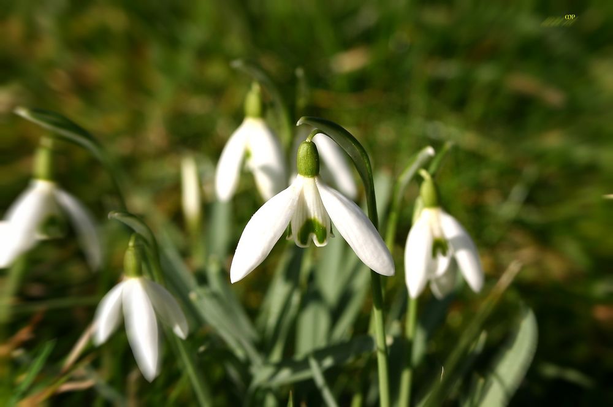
Looking through the camera, the narrow green leaf at (x=303, y=366) is about 196 millimeters away.
The estimated depth of the white petal at (x=141, y=327) from the camera is 174 millimeters.
In the real world, the longest dimension of the white petal at (x=141, y=327) is about 20 millimeters.
